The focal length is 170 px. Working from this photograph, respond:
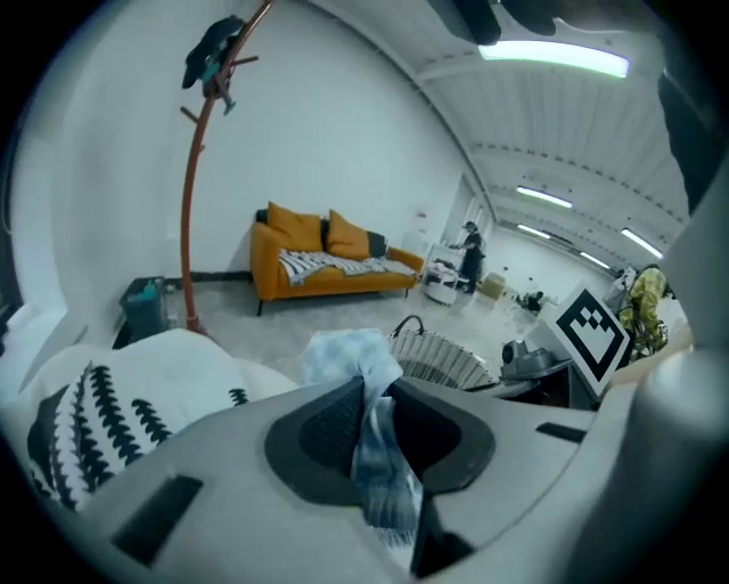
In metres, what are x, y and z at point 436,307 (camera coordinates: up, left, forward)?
(-0.181, -0.869, 2.165)

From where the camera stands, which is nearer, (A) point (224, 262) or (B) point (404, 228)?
(A) point (224, 262)

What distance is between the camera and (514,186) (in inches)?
120.15

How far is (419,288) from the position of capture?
2768mm

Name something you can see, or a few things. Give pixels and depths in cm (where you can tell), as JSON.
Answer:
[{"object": "orange sofa", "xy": [330, 281], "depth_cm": 118.4}, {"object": "basket", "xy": [443, 355], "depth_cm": 62.4}, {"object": "blue checked garment", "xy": [368, 392], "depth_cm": 9.8}, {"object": "bent coat stand", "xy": [190, 172]}]

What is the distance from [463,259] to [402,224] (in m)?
1.688

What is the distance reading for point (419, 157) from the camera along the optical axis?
1963mm

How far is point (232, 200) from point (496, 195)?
221.59 inches

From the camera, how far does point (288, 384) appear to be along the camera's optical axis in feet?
1.493

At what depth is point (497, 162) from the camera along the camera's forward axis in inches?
98.05

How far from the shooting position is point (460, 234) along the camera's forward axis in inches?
154.84

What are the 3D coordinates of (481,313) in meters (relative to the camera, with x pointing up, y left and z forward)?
(-0.323, -1.829, 2.559)

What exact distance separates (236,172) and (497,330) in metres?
3.262

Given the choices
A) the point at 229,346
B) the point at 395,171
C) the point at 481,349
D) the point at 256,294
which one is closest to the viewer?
the point at 229,346

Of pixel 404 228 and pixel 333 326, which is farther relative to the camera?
pixel 404 228

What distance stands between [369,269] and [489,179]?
4.392 meters

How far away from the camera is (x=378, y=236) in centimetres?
213.4

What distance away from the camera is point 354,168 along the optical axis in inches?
59.89
